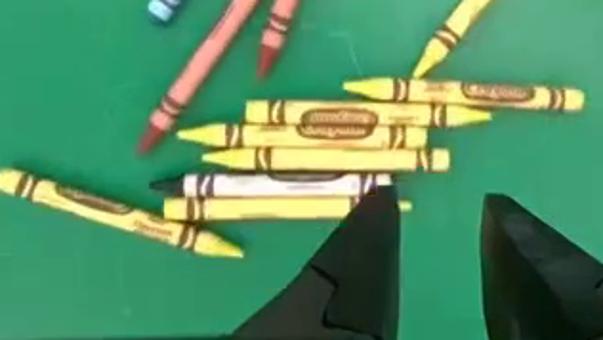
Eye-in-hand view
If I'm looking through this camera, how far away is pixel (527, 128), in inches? 9.5 inches
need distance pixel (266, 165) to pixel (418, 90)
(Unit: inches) 2.5 inches
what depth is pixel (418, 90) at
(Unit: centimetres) 23.3 centimetres
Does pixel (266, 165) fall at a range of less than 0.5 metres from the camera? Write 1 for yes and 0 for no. 1
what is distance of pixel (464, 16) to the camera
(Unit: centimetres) 23.0 centimetres
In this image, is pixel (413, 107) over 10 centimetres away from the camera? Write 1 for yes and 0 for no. 1
